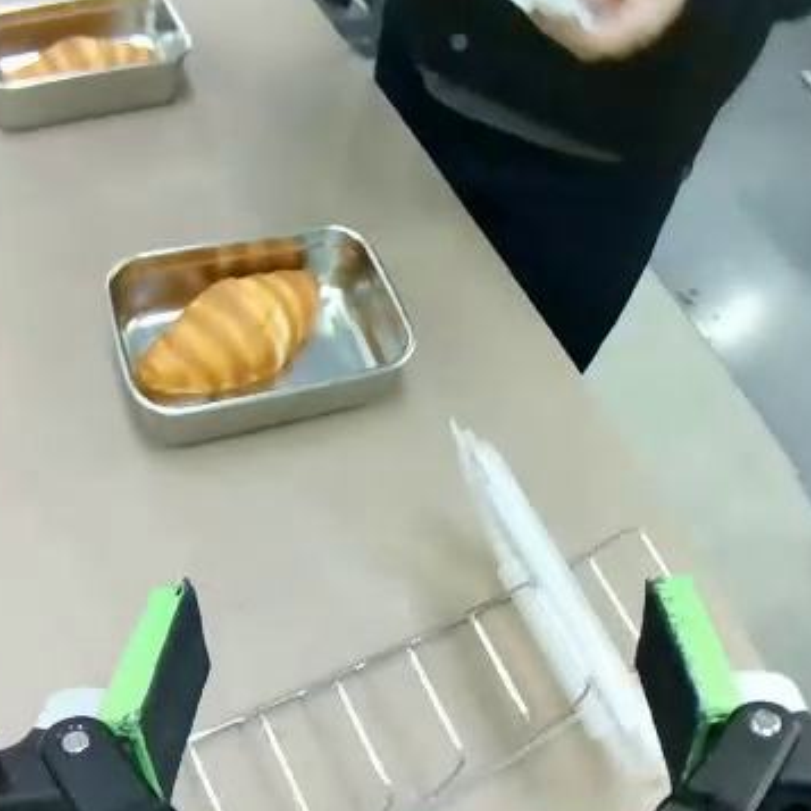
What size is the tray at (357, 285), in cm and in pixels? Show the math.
Actual size ≈ 19.4 cm
Edges: (118, 359), (398, 300)
Size in pixels = √((398 - 118)² + (359 - 300)²) = 286 px
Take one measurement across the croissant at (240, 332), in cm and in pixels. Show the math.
Actual size ≈ 12.1 cm
Edges: (145, 355), (315, 315)
Size in pixels = √((315 - 145)² + (355 - 315)²) = 175 px
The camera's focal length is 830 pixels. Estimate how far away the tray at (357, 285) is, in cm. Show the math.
Distance = focal length × actual size / size in pixels = 830 × 19.4 / 286 = 56.3 cm
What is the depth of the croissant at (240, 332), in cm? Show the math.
Distance = focal length × actual size / size in pixels = 830 × 12.1 / 175 = 57.4 cm
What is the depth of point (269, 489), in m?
0.507
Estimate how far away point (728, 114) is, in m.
2.520
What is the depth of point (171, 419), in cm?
48.3
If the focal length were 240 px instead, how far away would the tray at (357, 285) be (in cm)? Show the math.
Distance = focal length × actual size / size in pixels = 240 × 19.4 / 286 = 16.3 cm
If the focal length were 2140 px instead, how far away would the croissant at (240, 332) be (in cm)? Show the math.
Distance = focal length × actual size / size in pixels = 2140 × 12.1 / 175 = 148.0 cm
